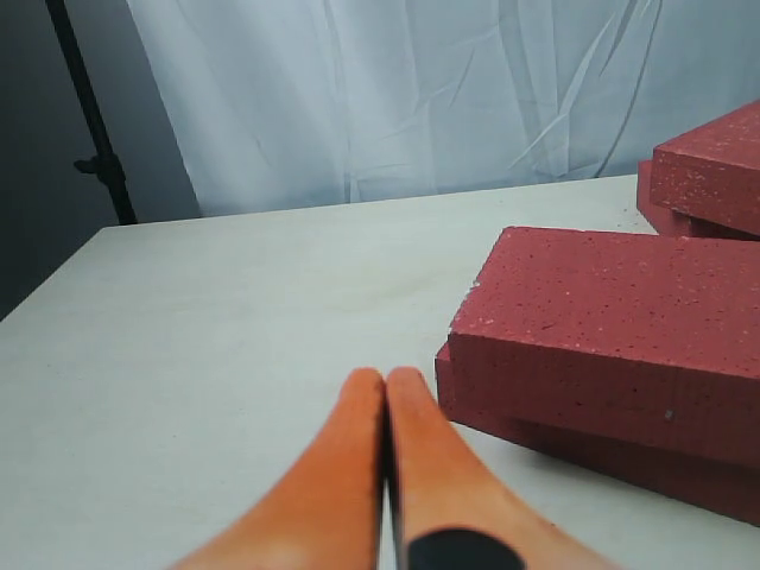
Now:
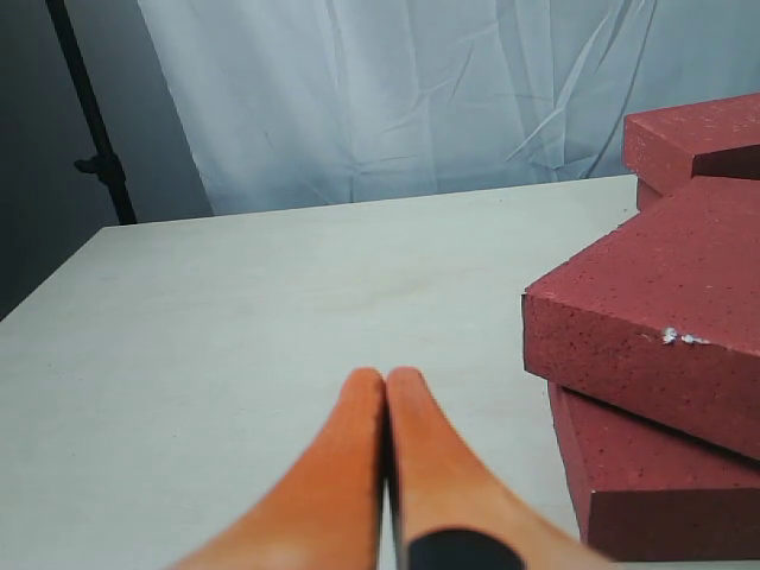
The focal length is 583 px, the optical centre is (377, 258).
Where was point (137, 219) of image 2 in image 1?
[137, 219]
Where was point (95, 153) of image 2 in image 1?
[95, 154]
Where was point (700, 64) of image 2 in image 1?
[704, 70]
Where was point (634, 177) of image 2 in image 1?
[637, 183]
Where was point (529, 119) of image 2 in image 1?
[531, 123]
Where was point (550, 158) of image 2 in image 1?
[554, 165]
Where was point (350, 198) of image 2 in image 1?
[351, 202]
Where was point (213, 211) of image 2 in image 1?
[212, 213]
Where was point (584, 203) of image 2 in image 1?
[586, 209]
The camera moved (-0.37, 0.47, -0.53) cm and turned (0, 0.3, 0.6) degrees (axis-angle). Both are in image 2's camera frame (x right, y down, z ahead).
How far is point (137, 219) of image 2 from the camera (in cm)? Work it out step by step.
Match in image 1: (137, 219)
Lens distortion: small
With the camera's turn undone = (137, 219) rotated by (0, -0.3, -0.6) degrees = (133, 221)
Parallax in x = 133 − 137 = -4 px, too small to triangulate
Depth by eye ≈ 84.2 cm
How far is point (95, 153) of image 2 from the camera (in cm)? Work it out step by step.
Match in image 1: (95, 154)
Lens distortion: small
With the camera's turn undone = (95, 154) rotated by (0, -0.3, -0.6) degrees = (90, 157)
Parallax in x = 90 − 95 = -5 px, too small to triangulate
Depth by eye ≈ 81.5 cm
